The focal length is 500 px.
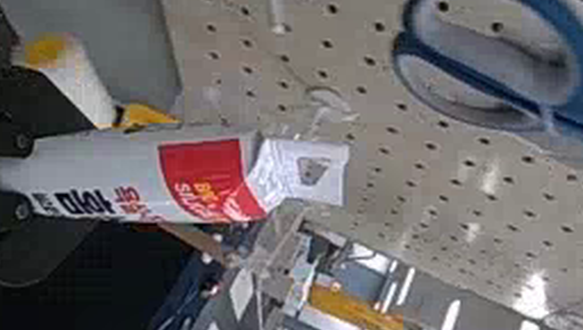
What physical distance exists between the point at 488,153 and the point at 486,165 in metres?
0.01

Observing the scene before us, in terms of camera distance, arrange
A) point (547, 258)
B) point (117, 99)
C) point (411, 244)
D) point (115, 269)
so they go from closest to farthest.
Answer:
point (547, 258), point (411, 244), point (117, 99), point (115, 269)

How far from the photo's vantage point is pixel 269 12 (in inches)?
12.36

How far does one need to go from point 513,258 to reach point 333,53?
0.25m

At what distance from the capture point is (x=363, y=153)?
1.295 ft

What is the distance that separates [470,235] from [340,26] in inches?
9.08

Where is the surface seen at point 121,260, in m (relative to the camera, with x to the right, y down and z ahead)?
(-0.525, 0.298, 1.534)

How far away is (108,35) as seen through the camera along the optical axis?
0.49 metres

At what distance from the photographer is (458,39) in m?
0.16

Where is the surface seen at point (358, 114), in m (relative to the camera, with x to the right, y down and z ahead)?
(0.048, -0.036, 0.356)

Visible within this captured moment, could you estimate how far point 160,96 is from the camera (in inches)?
21.44

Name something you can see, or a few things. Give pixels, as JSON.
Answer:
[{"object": "tube", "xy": [162, 178]}]

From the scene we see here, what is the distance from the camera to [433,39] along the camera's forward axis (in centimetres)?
16.0

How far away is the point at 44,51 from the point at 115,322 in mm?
1282

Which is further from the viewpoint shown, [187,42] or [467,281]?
[467,281]

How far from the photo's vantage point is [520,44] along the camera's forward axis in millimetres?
154

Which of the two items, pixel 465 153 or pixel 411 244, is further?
pixel 411 244

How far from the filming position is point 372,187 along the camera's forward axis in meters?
0.43
